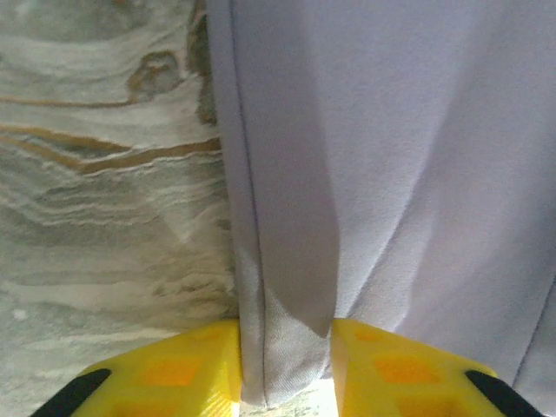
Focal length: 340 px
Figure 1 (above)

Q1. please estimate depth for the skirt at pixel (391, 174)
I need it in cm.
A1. 8.2 centimeters from the camera.

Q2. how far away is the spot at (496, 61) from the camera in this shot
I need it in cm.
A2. I'd say 7.7 centimeters.

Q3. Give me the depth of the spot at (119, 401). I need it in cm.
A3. The camera is 5.7 centimeters from the spot at (119, 401).

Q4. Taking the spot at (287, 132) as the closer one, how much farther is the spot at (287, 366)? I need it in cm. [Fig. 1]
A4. About 2.6 centimeters.

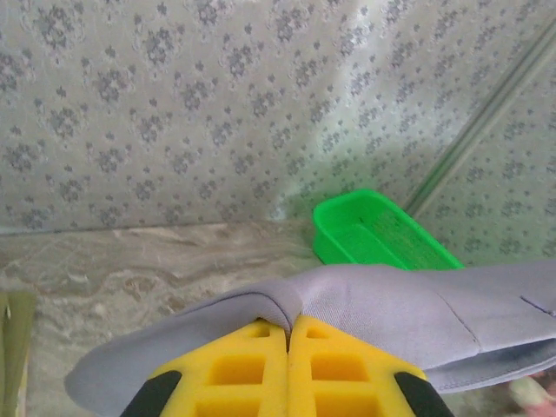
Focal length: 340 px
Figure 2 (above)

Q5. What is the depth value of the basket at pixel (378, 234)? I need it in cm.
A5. Maybe 88.4 centimeters.

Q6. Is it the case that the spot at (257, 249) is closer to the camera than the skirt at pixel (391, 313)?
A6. No.

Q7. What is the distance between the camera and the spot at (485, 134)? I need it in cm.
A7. Around 79.8 centimeters.

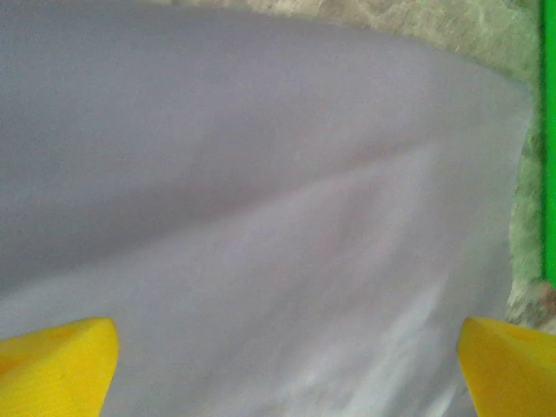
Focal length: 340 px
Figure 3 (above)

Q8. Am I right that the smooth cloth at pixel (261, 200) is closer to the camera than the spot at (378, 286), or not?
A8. Yes.

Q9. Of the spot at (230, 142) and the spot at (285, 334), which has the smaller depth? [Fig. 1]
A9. The spot at (230, 142) is closer.

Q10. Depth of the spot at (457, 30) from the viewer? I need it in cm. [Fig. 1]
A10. It's 6.9 centimeters away.

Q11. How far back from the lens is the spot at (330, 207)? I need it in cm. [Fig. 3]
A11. 19.3 centimeters from the camera.

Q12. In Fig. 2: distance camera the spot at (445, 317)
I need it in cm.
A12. Looks like 12.9 centimeters.

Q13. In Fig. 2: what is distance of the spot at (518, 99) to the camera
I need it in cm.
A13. I'd estimate 73.2 centimeters.

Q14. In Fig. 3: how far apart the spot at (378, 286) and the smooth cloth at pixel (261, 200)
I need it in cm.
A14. ~10.8 centimeters

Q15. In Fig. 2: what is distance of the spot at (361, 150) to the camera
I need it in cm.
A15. It's about 75.1 centimeters away.

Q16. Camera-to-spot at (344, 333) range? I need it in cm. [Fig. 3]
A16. That's 21.8 centimeters.

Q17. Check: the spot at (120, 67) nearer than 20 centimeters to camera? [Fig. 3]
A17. Yes.

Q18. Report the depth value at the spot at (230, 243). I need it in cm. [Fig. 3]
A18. Depth: 16.6 centimeters.

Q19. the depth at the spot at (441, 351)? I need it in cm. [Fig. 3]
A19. Looks like 27.9 centimeters.

